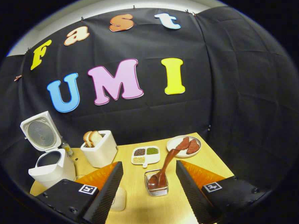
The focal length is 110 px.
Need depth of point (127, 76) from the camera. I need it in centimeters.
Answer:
I'd estimate 68.9 cm.
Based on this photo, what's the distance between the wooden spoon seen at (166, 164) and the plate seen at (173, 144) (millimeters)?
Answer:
Straight line: 303 mm.
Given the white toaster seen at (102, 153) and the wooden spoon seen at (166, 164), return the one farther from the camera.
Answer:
The white toaster is the more distant one.
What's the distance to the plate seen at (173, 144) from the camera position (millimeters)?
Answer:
I'd say 604 mm.
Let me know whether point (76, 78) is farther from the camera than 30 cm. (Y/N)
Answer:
Y
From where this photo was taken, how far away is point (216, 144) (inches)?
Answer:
Roughly 32.0 in.
